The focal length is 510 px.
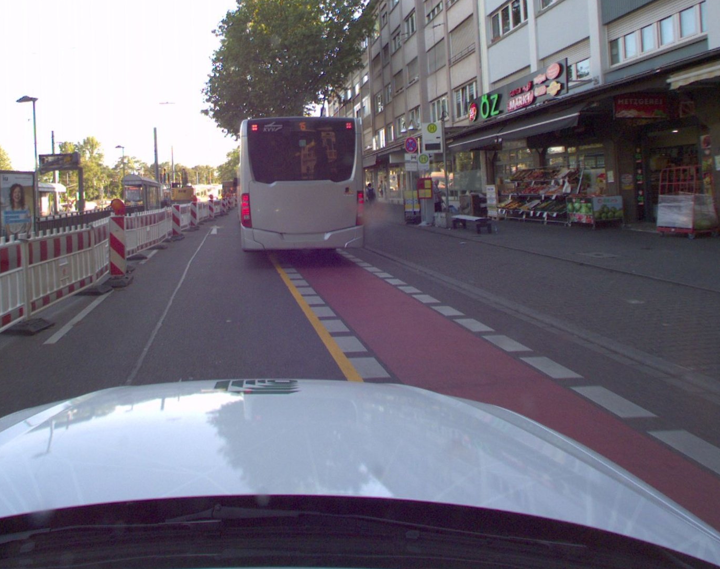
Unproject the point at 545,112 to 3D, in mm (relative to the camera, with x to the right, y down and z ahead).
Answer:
(4946, -4671, 14658)

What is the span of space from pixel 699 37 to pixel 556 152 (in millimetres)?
6792

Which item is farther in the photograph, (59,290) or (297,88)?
(297,88)

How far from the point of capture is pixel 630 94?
41.3 ft

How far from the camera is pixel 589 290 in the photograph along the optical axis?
316 inches

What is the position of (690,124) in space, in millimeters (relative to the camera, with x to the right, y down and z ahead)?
(7683, -3890, 13621)

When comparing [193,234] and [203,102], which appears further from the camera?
[203,102]

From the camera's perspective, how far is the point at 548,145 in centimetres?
1844

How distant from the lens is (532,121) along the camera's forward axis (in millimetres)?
14932

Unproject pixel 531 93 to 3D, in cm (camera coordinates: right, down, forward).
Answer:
(483, -546, 1532)

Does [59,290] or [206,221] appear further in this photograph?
[206,221]

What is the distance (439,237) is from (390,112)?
22.8 m

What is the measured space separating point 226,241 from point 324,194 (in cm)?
670

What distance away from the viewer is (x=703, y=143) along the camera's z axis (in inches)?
525

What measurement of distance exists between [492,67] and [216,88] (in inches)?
849

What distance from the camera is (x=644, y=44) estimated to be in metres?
13.8

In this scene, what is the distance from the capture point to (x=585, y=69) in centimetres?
1815

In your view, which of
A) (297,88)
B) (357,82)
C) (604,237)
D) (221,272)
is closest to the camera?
(221,272)

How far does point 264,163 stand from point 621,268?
6.20m

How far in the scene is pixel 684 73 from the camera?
398 inches

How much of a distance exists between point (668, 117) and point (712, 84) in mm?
1556

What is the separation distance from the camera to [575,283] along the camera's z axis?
8500mm

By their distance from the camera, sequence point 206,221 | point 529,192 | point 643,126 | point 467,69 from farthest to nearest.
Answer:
point 206,221 > point 467,69 > point 529,192 > point 643,126
